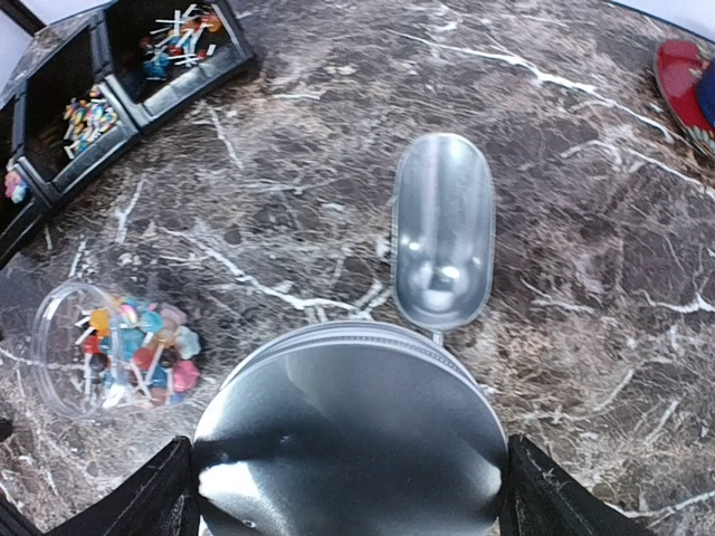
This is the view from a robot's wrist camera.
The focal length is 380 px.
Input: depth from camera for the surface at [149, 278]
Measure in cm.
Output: 29.3 centimeters.
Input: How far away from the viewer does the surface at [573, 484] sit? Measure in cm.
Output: 6.4 centimeters.
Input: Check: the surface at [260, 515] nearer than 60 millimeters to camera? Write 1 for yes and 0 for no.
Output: 0
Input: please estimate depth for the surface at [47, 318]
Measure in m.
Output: 0.307 meters.
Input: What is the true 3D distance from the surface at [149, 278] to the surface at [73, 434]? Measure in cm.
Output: 17.8 centimeters.
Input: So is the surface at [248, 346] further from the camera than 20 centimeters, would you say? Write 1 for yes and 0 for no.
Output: 1
